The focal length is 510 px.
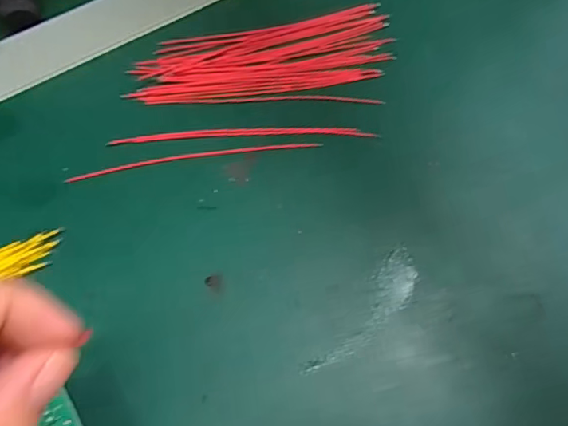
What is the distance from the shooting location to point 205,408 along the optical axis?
21.5 centimetres

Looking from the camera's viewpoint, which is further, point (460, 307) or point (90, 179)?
point (90, 179)

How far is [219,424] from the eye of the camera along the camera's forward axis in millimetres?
214

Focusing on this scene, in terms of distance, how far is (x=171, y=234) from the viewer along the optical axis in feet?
0.819

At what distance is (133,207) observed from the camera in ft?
0.840

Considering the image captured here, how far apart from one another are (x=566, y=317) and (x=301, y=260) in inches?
4.82

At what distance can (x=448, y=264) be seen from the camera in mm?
241

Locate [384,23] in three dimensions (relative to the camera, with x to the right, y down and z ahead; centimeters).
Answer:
(5.9, -11.1, 30.2)

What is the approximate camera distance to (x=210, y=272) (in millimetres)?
242

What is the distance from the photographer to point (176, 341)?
0.225 meters

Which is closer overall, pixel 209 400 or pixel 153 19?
pixel 209 400

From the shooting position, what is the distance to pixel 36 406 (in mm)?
128

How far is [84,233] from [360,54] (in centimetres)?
18.0

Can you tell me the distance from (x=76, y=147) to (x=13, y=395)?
0.170 meters

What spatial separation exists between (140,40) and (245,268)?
0.156m

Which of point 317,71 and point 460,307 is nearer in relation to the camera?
point 460,307

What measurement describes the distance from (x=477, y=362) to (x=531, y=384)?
0.080 feet

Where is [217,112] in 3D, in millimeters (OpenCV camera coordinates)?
(-37, -55, 282)

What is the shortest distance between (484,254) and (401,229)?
4.0 cm

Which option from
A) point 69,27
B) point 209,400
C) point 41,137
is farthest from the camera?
point 69,27

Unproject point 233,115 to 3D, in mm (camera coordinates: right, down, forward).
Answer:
(-28, -53, 282)

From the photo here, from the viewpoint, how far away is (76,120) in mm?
274

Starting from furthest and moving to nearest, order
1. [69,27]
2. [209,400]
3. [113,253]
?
1. [69,27]
2. [113,253]
3. [209,400]
